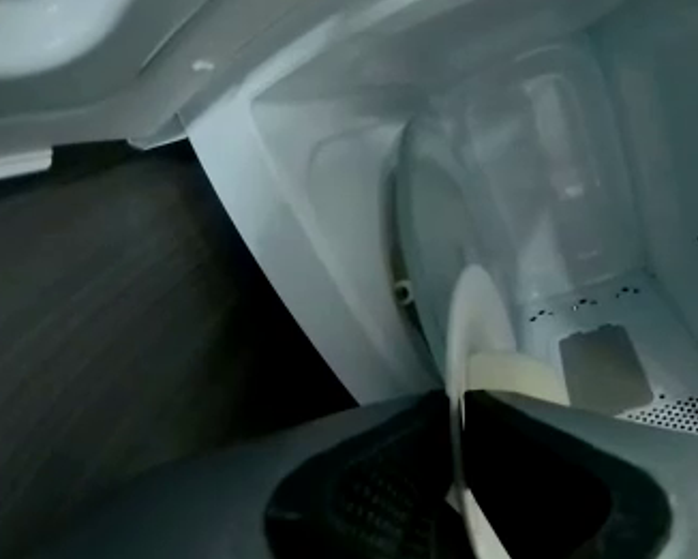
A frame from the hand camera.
How far from the camera would you say pixel [523, 129] is?
A) 12.2 centimetres
B) 26.8 centimetres
C) 18.1 centimetres
D) 39.7 centimetres
B) 26.8 centimetres
Which one is more distant from the lens: pixel [624, 116] or pixel [163, 125]?
A) pixel [624, 116]
B) pixel [163, 125]
A) pixel [624, 116]
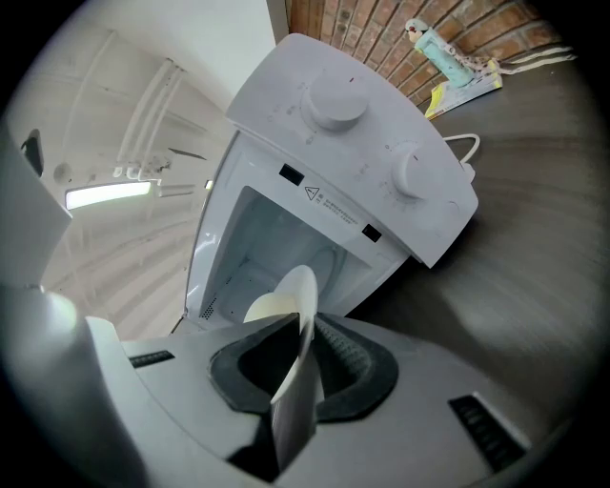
How far from the camera would you say pixel [349, 189] is?
A) 19.8 centimetres
B) 10.3 centimetres
B) 10.3 centimetres
Which one is more distant from the lens: pixel [280, 187] or pixel [339, 258]?
A) pixel [339, 258]
B) pixel [280, 187]
A) pixel [339, 258]
